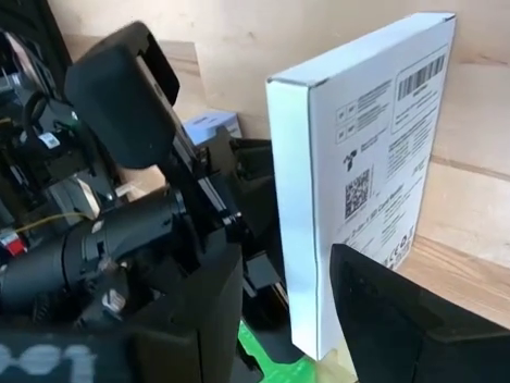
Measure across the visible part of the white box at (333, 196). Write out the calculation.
True span ~ 12.1 cm
Opposite edges: (304, 352), (364, 36)
Span in the image = sqrt((364 - 304)**2 + (352 - 36)**2) = 322 px
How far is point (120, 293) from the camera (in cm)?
12.2
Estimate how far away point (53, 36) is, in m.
0.36
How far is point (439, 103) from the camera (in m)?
0.14
